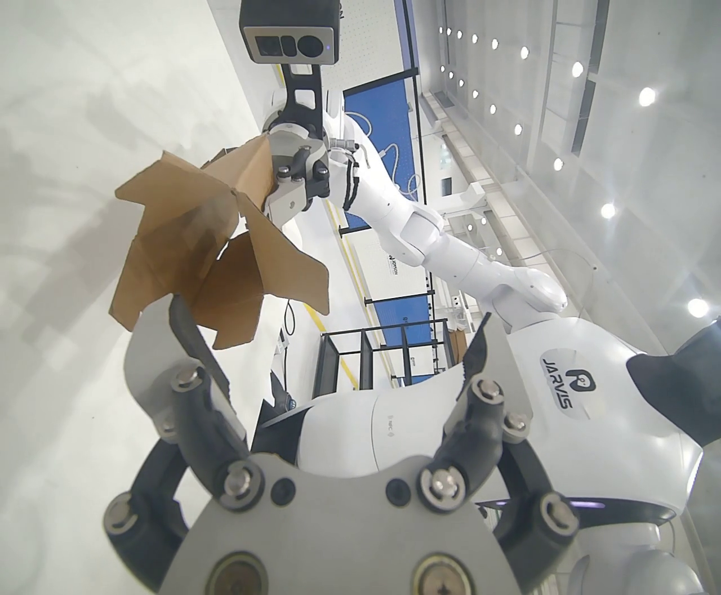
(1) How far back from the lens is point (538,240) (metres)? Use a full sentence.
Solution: The camera's distance to point (538,240) comes out to 4.97m.
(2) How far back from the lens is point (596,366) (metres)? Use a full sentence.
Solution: The camera's distance to point (596,366) comes out to 0.34m.
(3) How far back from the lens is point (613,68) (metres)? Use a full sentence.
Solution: The camera's distance to point (613,68) comes out to 3.00m.
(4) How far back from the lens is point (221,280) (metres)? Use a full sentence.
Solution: The camera's distance to point (221,280) comes out to 0.20m.
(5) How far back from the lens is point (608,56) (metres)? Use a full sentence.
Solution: The camera's distance to point (608,56) comes out to 3.01m.
